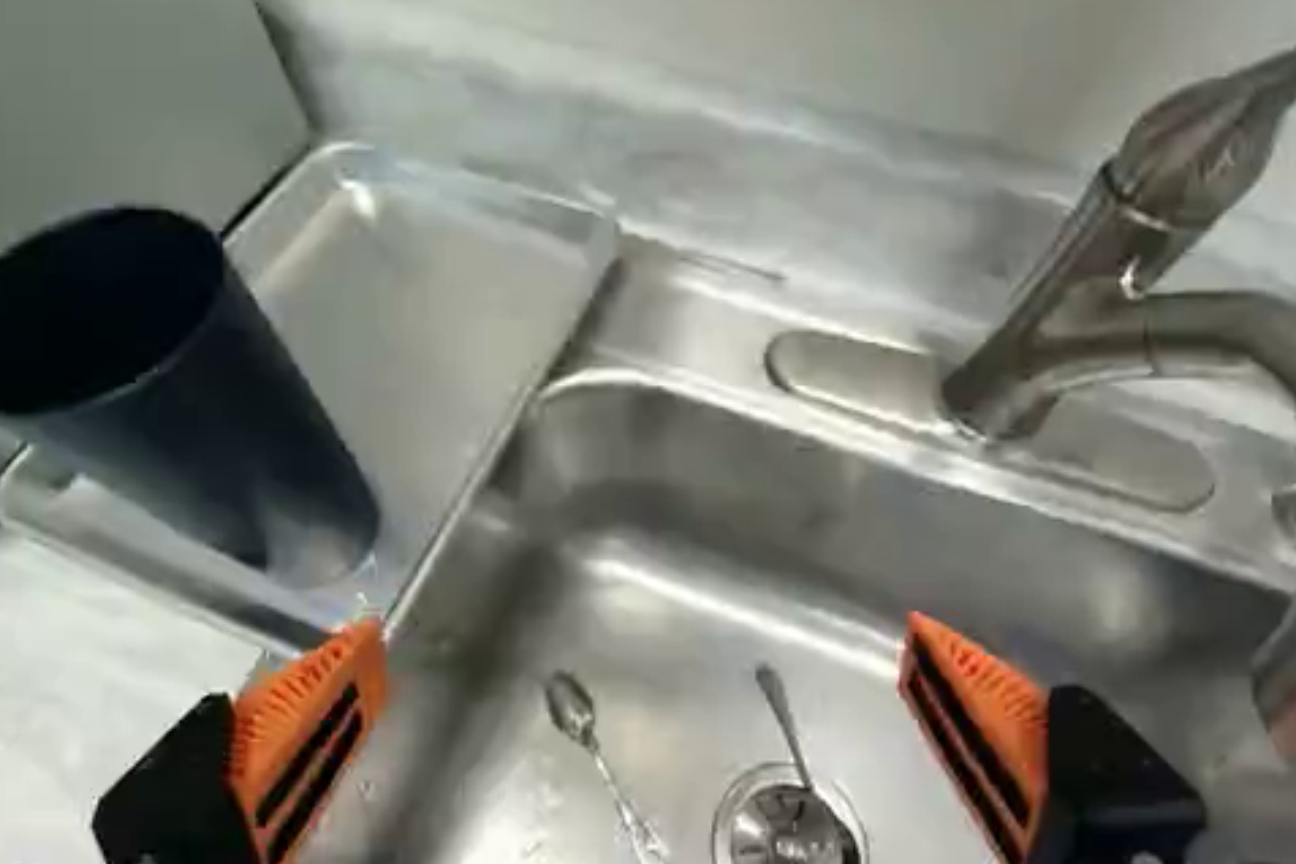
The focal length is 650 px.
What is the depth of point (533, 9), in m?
0.39
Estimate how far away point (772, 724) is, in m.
0.51
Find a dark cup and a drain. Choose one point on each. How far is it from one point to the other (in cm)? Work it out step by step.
Dark cup: pixel (110, 338), depth ≈ 24.2 cm
Drain: pixel (786, 840), depth ≈ 47.4 cm
Difference in the image plane ≈ 44.0 cm
Depth difference = 47.4 - 24.2 = 23.2 cm
Straight-line distance = √(difference in the image plane² + depth difference²) = √(44.0² + 23.2²) = 49.7 cm
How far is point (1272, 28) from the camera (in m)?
0.28
